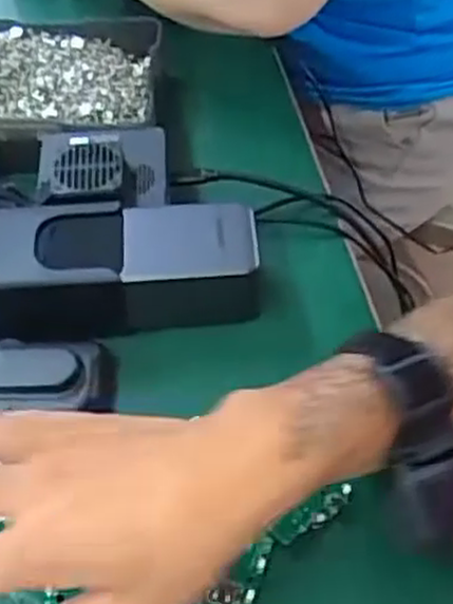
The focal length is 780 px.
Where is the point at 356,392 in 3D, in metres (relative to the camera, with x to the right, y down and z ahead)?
(0.055, 0.038, 0.329)

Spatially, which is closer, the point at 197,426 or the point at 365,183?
the point at 197,426

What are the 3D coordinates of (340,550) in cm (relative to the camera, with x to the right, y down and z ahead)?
(5.5, 12.0, 37.2)

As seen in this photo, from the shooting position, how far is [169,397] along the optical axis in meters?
0.445

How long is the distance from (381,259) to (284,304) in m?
0.092

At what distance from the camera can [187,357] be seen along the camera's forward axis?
453 millimetres

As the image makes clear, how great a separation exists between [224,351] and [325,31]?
0.326 meters

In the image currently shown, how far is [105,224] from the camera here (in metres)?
0.447

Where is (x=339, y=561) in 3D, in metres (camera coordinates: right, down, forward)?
(0.054, 0.124, 0.370)

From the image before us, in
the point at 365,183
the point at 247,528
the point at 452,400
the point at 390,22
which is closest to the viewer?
the point at 247,528

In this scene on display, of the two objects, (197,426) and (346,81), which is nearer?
(197,426)

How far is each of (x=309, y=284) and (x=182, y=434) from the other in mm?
178

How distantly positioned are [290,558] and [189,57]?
0.393m

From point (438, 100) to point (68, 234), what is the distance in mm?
398

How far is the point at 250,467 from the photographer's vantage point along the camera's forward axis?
1.017ft

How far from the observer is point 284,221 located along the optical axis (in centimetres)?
50.5

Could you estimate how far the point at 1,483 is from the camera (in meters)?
0.319

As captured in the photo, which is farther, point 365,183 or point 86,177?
point 365,183

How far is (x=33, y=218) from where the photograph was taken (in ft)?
1.459

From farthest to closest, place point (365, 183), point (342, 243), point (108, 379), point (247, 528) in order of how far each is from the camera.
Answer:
point (365, 183), point (342, 243), point (108, 379), point (247, 528)

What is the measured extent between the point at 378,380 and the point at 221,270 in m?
0.128

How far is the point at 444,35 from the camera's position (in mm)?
650

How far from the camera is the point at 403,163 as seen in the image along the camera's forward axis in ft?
2.358
